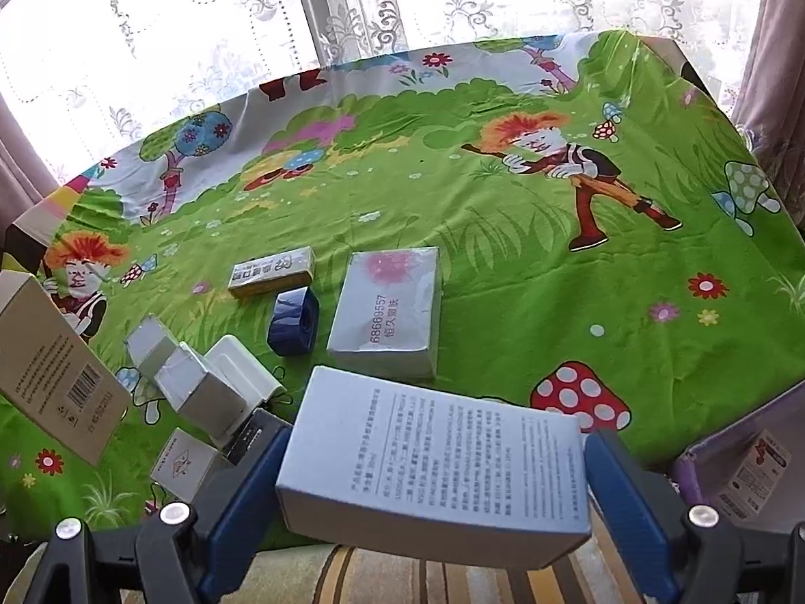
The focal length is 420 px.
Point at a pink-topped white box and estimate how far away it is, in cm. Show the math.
Position in the image: (389, 311)
Edge pixels: (336, 306), (439, 315)
Size in the image = sqrt((439 - 336)^2 + (315 - 306)^2) = 103 px
Actual size: about 7.0 cm
Depth = focal length * actual size / size in the image = 420 * 7.0 / 103 = 28.5 cm
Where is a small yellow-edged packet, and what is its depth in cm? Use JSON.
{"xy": [272, 271], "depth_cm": 34.0}
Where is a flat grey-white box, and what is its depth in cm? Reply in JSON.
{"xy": [434, 456], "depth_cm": 10.4}
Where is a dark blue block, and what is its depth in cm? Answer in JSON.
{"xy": [294, 322], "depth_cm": 28.7}
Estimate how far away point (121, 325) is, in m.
0.356
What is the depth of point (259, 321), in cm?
32.8
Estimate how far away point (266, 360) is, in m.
0.300
